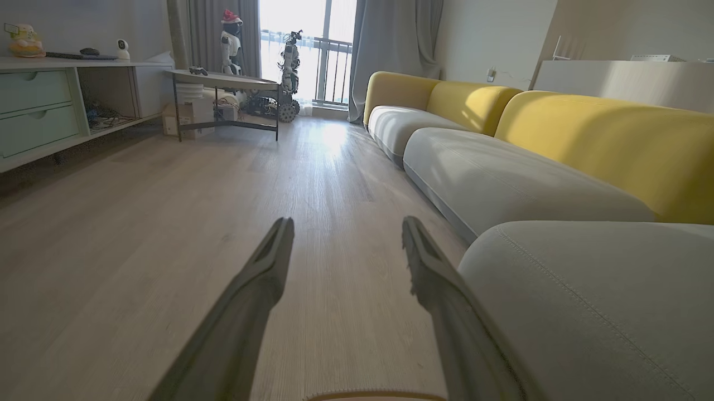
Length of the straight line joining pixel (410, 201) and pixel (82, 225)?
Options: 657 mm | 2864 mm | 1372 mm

1372 mm

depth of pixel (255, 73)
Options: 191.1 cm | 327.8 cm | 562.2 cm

327.8 cm

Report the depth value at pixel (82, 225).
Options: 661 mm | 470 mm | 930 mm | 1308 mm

930 mm

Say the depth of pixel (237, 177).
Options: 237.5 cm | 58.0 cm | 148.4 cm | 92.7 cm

148.4 cm

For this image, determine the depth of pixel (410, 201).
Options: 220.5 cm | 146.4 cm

146.4 cm

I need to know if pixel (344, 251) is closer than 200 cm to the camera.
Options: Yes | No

Yes

